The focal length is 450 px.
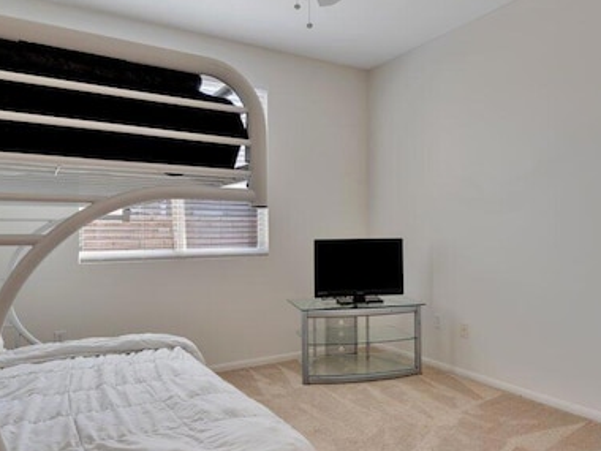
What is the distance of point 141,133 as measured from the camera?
3.45 ft

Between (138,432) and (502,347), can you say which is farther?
(502,347)

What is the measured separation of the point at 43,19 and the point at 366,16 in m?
2.16

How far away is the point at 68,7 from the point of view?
305cm

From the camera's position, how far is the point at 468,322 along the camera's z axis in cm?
337

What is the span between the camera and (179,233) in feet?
11.5

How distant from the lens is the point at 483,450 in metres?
2.25

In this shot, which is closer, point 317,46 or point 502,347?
point 502,347

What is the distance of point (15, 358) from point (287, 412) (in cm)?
150

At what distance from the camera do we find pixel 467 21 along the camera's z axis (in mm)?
3384

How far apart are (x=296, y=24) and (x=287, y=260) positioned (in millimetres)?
1851

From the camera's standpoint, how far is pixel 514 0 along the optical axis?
309cm

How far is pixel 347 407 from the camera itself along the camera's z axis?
280 centimetres

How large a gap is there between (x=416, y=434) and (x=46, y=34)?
2417mm

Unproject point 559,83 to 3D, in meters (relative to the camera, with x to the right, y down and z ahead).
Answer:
(1.59, -0.88, 2.84)

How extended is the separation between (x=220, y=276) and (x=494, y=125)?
2.30m

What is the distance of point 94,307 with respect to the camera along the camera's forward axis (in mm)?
3070

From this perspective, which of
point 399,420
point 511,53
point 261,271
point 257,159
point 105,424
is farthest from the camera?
point 261,271

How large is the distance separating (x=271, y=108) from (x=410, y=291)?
1.95m

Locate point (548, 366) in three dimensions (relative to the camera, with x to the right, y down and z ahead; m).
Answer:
(1.55, 0.88, 2.86)

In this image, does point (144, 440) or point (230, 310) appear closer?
point (144, 440)

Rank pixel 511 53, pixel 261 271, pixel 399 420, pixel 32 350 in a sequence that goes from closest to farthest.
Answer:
pixel 32 350 → pixel 399 420 → pixel 511 53 → pixel 261 271

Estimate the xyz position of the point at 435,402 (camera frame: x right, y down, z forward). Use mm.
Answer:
(854, 1121, 2874)
